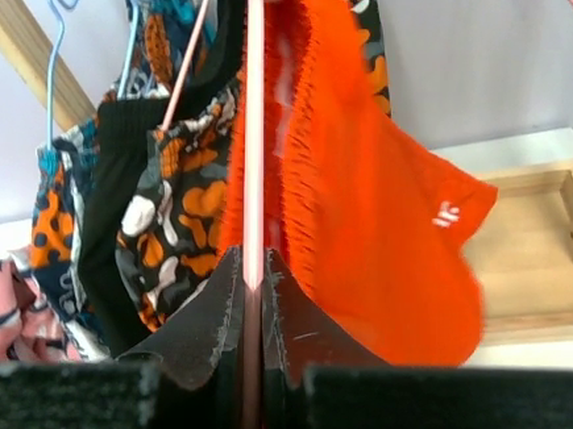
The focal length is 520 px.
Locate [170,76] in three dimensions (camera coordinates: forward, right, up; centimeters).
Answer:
(51.6, -11.4, 14.0)

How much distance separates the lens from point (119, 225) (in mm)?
371

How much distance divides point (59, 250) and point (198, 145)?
0.131 metres

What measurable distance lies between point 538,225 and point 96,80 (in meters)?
0.619

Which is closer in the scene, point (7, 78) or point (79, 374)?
point (79, 374)

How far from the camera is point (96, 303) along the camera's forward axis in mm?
373

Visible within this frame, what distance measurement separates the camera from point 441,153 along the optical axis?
31.44 inches

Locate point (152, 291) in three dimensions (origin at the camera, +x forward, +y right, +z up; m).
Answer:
(0.377, -0.097, -0.054)

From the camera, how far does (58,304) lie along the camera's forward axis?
0.391m

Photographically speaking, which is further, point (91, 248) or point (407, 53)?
point (407, 53)

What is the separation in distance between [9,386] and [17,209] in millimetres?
1003

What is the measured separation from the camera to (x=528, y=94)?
2.399 feet

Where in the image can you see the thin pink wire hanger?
[250, 82]

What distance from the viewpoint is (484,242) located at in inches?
27.75

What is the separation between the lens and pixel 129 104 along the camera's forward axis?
14.63 inches

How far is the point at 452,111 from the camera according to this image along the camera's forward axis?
75.3 centimetres

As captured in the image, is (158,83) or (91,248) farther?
(158,83)

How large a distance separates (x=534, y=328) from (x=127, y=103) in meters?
0.522
